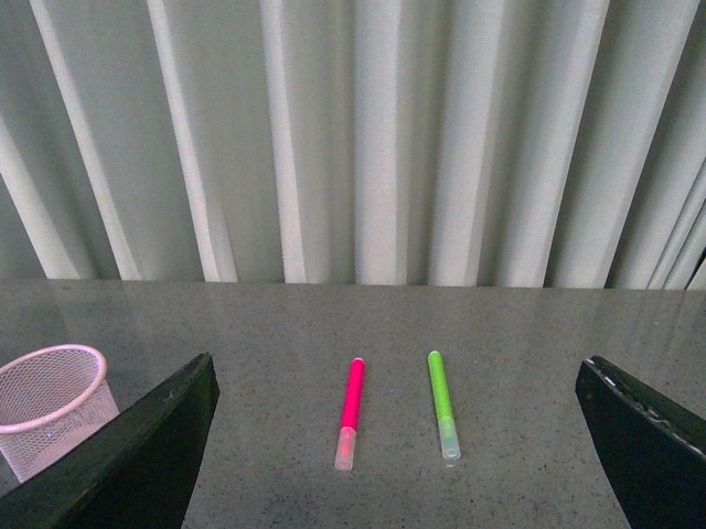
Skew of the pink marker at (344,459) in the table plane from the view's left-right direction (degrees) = 84
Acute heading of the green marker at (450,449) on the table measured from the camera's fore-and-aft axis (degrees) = 2
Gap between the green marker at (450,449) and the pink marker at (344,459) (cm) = 6.9
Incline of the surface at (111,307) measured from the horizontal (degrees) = 0
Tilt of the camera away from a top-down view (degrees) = 62
